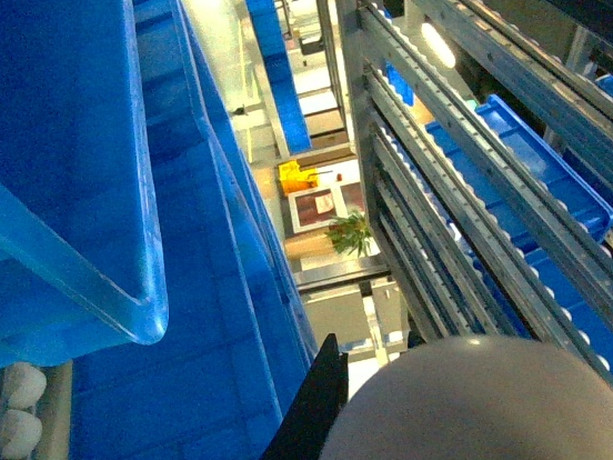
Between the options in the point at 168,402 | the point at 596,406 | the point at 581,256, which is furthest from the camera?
the point at 581,256

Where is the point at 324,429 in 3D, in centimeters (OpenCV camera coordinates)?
(0.3, 3.7, 8.1)

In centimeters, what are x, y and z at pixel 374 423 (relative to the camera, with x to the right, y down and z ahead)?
(1.1, 3.2, 7.3)

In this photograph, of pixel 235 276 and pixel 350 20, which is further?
pixel 350 20

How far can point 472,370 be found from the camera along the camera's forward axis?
74 millimetres

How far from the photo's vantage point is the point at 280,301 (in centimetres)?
71.1

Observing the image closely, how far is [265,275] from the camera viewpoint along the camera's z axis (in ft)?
2.408

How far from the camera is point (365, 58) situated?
1.101m

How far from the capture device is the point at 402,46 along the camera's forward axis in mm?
937

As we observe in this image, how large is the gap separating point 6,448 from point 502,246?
0.666m

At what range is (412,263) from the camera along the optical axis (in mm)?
1309

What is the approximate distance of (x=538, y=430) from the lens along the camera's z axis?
0.208 feet

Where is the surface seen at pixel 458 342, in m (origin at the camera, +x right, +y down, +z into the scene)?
(0.028, 0.021, 0.080)

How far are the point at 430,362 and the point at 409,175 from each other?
3.477ft

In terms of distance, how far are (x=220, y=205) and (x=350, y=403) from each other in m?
0.414

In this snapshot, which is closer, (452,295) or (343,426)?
(343,426)

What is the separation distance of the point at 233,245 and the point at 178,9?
46.6 cm

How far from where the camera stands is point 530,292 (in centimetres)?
63.4

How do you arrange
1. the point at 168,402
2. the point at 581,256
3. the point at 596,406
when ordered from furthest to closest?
the point at 581,256 > the point at 168,402 > the point at 596,406

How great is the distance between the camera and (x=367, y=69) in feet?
3.613

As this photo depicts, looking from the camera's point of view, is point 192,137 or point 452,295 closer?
point 192,137

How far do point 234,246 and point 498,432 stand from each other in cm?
39.2
